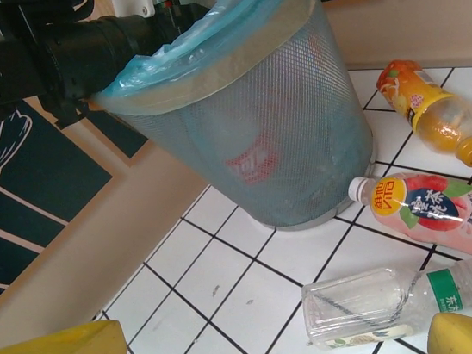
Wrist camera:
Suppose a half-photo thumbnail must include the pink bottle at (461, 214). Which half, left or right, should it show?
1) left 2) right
2)
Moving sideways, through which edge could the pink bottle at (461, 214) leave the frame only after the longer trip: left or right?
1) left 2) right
1)
